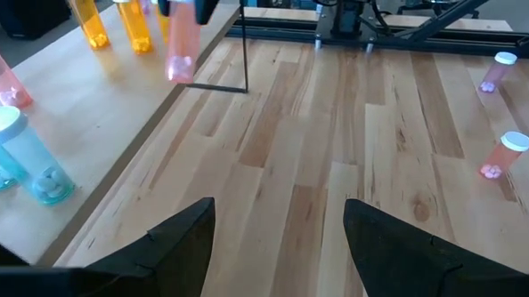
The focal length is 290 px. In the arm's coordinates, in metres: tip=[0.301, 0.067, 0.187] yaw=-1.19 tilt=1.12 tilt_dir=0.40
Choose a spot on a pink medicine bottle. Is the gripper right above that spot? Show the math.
Pink medicine bottle: at (516, 142)
Going straight down, the gripper lands: below the picture
Gap right in the picture ≈ 0.277 m
Gap up in the picture ≈ 0.180 m
Picture right, in the arm's axes = (cos(yaw), sin(yaw)) = (cos(-1.19), sin(-1.19)) = (0.372, -0.928)
Picture up, in the arm's axes = (-sin(yaw), cos(yaw)) = (0.928, 0.372)
Move = gap right × picture right + gap up × picture up = 0.277 × (0.372, -0.928) + 0.180 × (0.928, 0.372) = (0.270, -0.190) m
Goal = tip + move = (0.301, 0.067) + (0.270, -0.190) = (0.571, -0.123) m
Distance to move = √(0.270² + (-0.190)²) = 0.330 m
Lined up (within 0.02 m)? 0.330 ≥ 0.02, so no
